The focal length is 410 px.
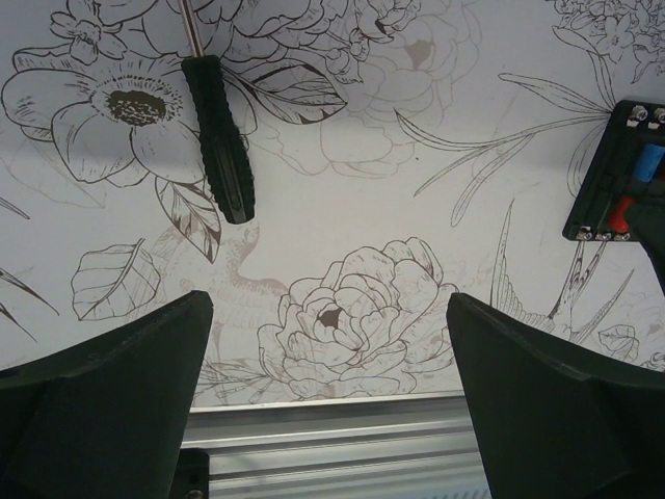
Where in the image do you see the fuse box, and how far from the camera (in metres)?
[613, 177], 0.232 metres

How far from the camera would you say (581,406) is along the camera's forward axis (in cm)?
6.9

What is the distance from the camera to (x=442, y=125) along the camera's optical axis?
0.21 metres

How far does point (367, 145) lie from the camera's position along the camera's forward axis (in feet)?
0.67

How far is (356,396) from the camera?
294 millimetres

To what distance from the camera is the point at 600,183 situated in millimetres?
239

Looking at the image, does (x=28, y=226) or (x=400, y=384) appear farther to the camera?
(x=400, y=384)

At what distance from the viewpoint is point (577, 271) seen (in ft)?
0.92

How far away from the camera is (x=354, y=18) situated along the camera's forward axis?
0.18 meters

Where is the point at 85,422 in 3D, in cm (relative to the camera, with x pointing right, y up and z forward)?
(-4.7, -3.2, 7.6)

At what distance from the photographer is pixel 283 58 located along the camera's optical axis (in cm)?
17.8

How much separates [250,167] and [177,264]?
0.07 metres

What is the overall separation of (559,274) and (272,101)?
223 millimetres

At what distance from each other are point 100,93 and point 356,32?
113mm

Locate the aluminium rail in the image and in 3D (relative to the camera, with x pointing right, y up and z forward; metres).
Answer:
[333, 438], at (0.000, -0.142, 0.308)

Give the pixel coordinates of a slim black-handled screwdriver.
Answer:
(219, 138)

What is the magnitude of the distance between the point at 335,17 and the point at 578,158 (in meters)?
0.16

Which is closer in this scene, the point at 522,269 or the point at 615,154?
the point at 615,154

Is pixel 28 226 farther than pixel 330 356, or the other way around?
pixel 330 356

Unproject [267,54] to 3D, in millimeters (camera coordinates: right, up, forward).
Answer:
(-28, 85, 176)
